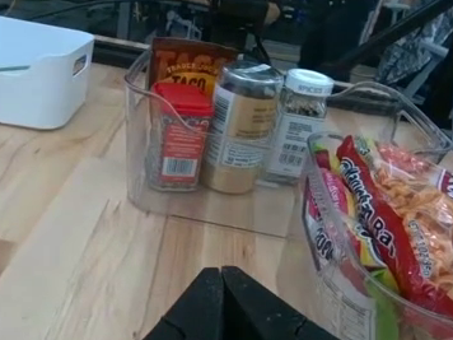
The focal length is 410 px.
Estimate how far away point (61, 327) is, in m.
0.246
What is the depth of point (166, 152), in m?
0.364
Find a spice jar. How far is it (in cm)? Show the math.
Location: (251, 82)
Edges: (227, 191), (253, 62)
Size in the image = sqrt((253 - 227)^2 + (191 - 62)^2) = 132 px
Physical size ≈ 11.8 cm
Distance = focal length * physical size / size in the image = 410 * 11.8 / 132 = 36.7 cm
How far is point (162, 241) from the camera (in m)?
0.329
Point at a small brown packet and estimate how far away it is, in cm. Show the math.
Location: (188, 61)
Edges: (189, 83), (196, 40)
Size in the image = sqrt((196 - 189)^2 + (83 - 40)^2) = 44 px
Physical size ≈ 3.9 cm
Distance = focal length * physical size / size in the image = 410 * 3.9 / 44 = 36.3 cm
